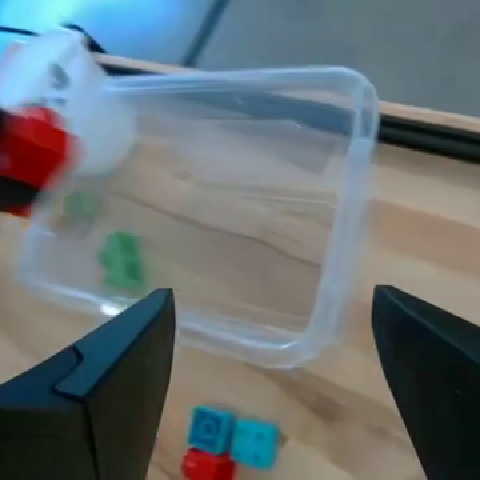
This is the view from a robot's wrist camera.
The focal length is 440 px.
left or right to line up w/ the block seen at [212, 420]?
=> left
Is the smooth white plastic bin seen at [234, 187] still farther away than 80 cm along the line the tool tip is pointing? True or false?
=> false
how much do we shift the wrist sideways to center the fingers on the smooth white plastic bin
=> left by 1.9 cm
Along the line the hand is pointing, how far ahead of the fingertips does the block seen at [212, 420] lie?
=> 19.7 cm
